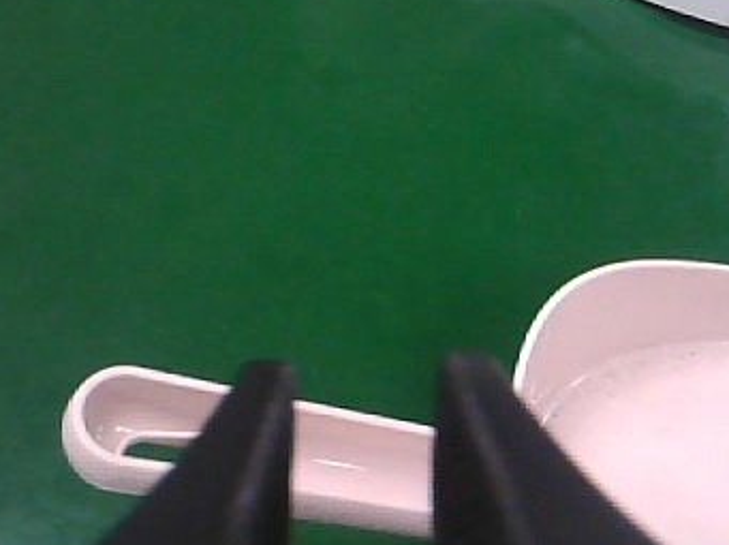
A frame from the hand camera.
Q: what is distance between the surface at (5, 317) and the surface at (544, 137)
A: The distance is about 0.254 m.
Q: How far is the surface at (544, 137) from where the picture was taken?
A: Maybe 0.499 m.
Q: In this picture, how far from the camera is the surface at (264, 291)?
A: That's 0.423 m.
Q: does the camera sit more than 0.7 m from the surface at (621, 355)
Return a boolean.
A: false
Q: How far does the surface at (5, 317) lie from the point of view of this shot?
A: It's roughly 0.402 m from the lens.
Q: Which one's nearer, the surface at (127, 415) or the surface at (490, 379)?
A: Looks like the surface at (490, 379).
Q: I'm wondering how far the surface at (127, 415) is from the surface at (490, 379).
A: Just about 0.182 m.
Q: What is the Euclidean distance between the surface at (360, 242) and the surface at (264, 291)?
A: It comes to 0.048 m.
